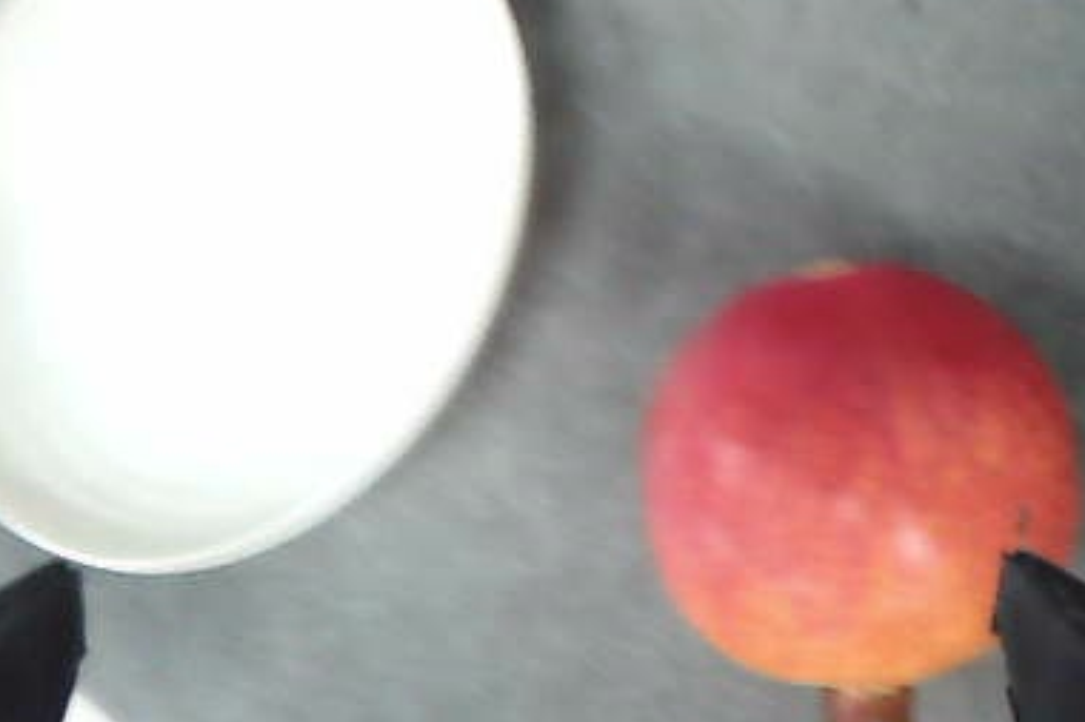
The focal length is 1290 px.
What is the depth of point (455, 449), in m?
0.331
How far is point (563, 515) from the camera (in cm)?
31.5
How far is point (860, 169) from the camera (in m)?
0.303
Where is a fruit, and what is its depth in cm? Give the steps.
Position in the image: (855, 435)
Edge pixels: (708, 640), (997, 312)
Apparent span = sqrt((997 - 708)^2 + (640 - 312)^2) = 437 px
Actual span: about 8.0 cm
Depth = focal length * actual span / apparent span = 1290 * 8.0 / 437 = 23.6 cm
